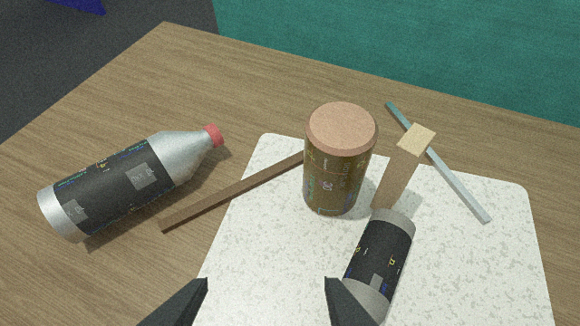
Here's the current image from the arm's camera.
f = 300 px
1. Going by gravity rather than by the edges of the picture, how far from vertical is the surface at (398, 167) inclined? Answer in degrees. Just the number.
0
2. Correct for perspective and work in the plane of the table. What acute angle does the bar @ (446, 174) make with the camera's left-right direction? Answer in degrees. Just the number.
69
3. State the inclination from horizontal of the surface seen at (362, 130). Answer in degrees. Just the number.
0
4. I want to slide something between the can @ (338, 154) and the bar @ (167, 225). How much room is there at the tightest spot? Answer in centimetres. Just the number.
2.2
